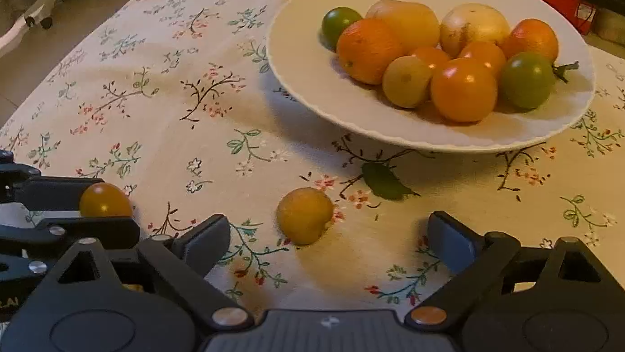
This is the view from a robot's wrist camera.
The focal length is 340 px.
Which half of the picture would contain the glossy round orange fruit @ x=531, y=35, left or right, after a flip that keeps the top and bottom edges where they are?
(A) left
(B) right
(A)
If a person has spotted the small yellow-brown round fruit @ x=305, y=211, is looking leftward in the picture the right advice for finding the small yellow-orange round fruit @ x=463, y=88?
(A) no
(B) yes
(A)
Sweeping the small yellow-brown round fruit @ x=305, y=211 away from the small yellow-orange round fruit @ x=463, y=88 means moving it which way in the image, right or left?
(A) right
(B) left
(B)
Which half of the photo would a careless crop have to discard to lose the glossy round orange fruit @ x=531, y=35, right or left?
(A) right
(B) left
(A)
